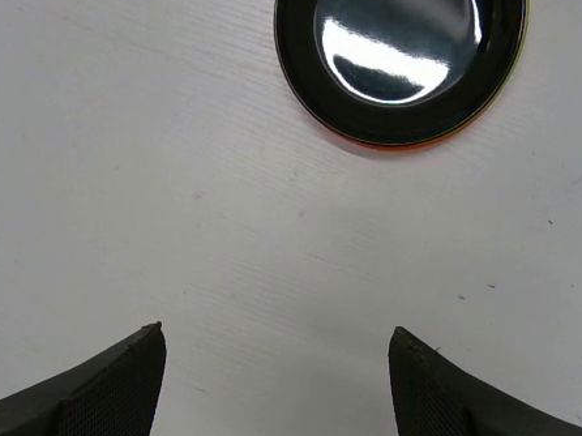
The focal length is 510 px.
(1) How far apart sideways are the gripper tips and the glossy black plate at (401, 38), and in what direction? I need it in mm. Digits only. Use signs: + is right. (Use 'None' if it's out of view.)
Solution: +72
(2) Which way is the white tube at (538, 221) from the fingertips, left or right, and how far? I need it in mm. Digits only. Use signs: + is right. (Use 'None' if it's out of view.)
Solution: None
